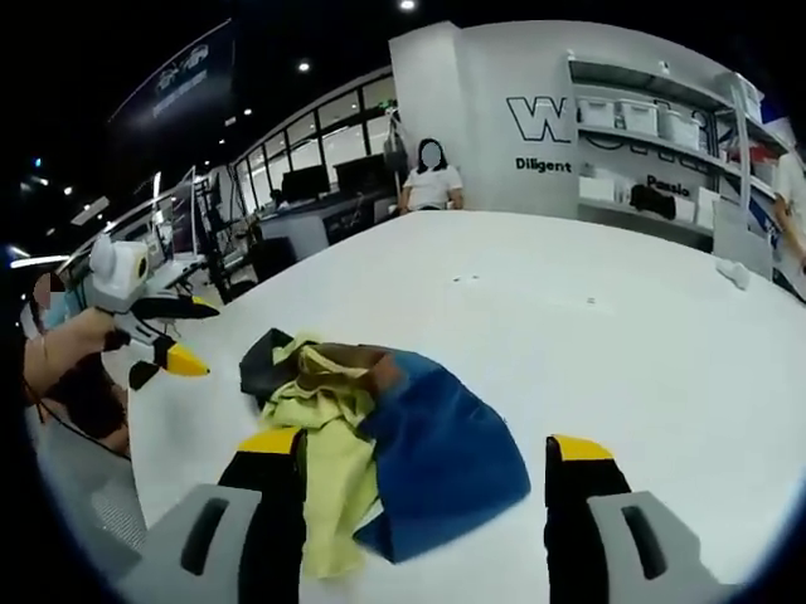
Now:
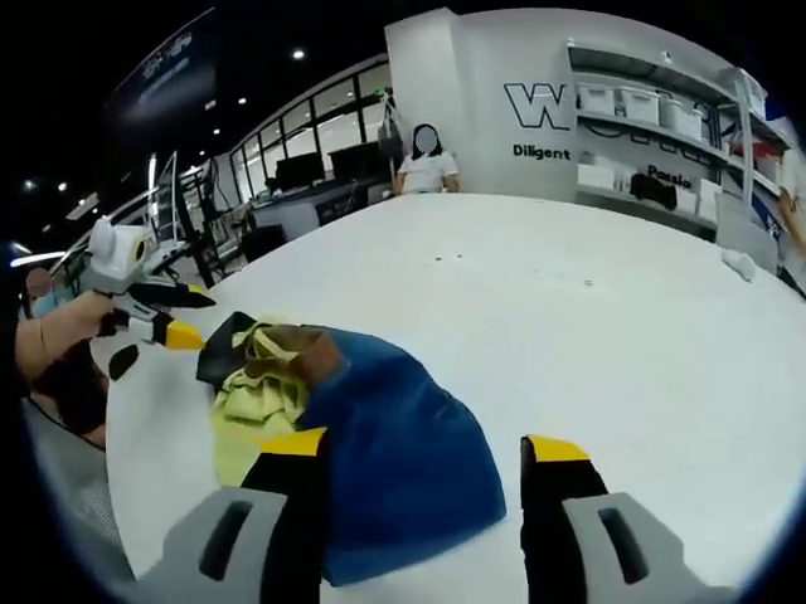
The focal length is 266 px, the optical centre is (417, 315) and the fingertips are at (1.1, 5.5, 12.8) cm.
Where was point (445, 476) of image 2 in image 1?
[480, 465]
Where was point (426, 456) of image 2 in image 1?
[464, 450]
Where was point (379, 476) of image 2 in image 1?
[428, 468]
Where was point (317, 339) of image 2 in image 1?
[382, 357]
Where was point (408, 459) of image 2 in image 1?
[450, 454]
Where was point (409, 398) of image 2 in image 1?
[448, 404]
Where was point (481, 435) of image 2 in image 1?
[506, 431]
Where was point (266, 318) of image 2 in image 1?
[306, 336]
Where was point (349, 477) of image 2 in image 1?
[403, 471]
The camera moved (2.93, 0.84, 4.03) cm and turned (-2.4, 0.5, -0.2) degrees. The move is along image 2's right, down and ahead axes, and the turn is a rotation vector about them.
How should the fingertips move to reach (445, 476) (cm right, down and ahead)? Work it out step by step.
Match in image 1: (480, 465)
Lens distortion: too large to triangulate
Depth by eye: about 13.7 cm
Right of the camera: about 1.6 cm
Down from the camera: about 9.6 cm
From the fingertips = (right, down, depth) - fingertips = (1.6, 9.6, 13.7) - (1.1, 5.5, 12.8) = (0.5, 4.1, 0.9) cm
Would the fingertips close on that exact spot? no
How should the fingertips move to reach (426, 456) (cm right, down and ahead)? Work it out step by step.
Match in image 1: (464, 450)
Lens distortion: too large to triangulate
Depth by eye: about 14.9 cm
Right of the camera: about 0.5 cm
Down from the camera: about 8.8 cm
From the fingertips = (right, down, depth) - fingertips = (0.5, 8.8, 14.9) - (1.1, 5.5, 12.8) = (-0.6, 3.3, 2.1) cm
Would the fingertips close on that exact spot? no
